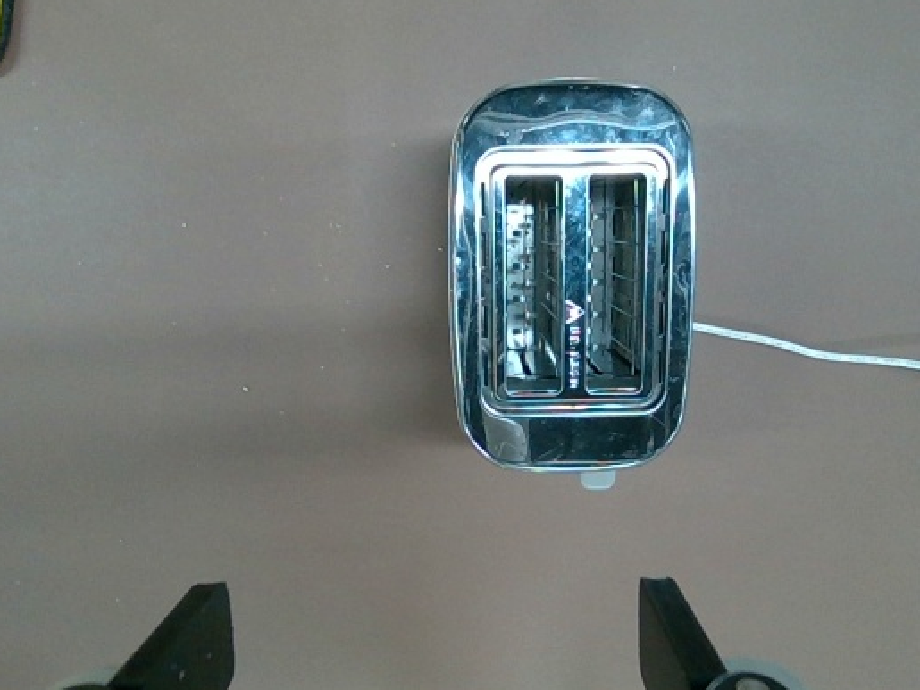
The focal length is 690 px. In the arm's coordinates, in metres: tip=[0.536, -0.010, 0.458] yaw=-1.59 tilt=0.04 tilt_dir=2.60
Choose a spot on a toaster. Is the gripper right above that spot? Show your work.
Toaster: pixel (570, 176)
Where the gripper would land: (468, 368)
Error right in the image ≈ 0.064 m
Error up in the image ≈ 0.119 m
Image right, in the arm's axes = (cos(yaw), sin(yaw)) = (cos(-1.59), sin(-1.59)) = (-0.019, -1.000)
Image up, in the arm's axes = (-sin(yaw), cos(yaw)) = (1.000, -0.019)
Move = error right · image right + error up · image up = 0.064 · (-0.019, -1.000) + 0.119 · (1.000, -0.019) = (0.118, -0.066) m
New position = tip + move = (0.536, -0.010) + (0.118, -0.066) = (0.654, -0.076) m
Distance to move = √(0.118² + (-0.066)²) = 0.135 m
Lined up (within 0.02 m)? 0.135 ≥ 0.02, so no
